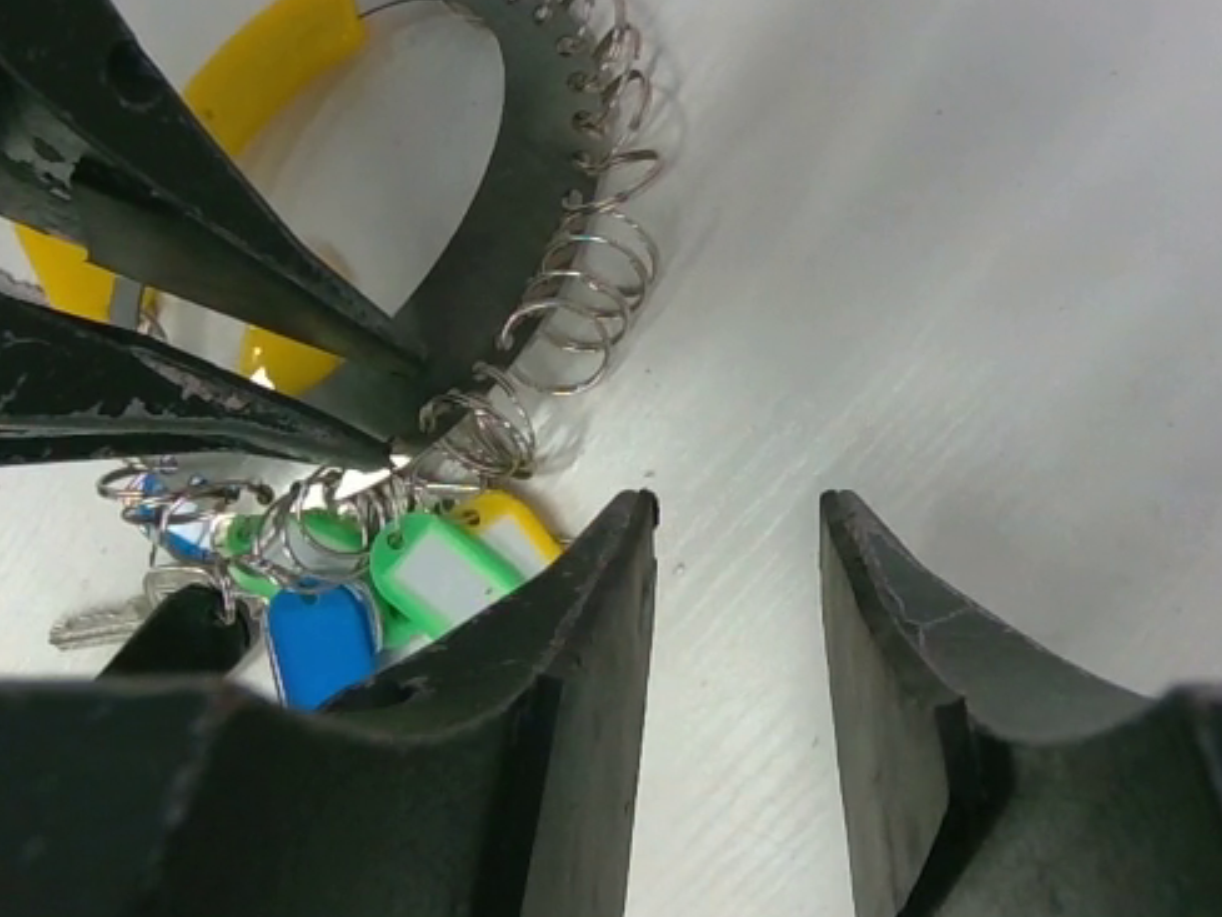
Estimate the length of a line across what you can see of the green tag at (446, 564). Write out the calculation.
True size: about 2.3 cm
Endpoints: (405, 616), (469, 536)
Apparent size = sqrt((469 - 405)^2 + (616 - 536)^2) = 102 px
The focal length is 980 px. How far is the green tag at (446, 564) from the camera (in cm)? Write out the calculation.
Depth = focal length * true size / apparent size = 980 * 2.3 / 102 = 22.1 cm
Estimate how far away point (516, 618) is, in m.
0.09
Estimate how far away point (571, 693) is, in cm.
7.6
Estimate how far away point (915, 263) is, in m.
0.19
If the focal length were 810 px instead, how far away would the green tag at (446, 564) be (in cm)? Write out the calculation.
Depth = focal length * true size / apparent size = 810 * 2.3 / 102 = 18.3 cm
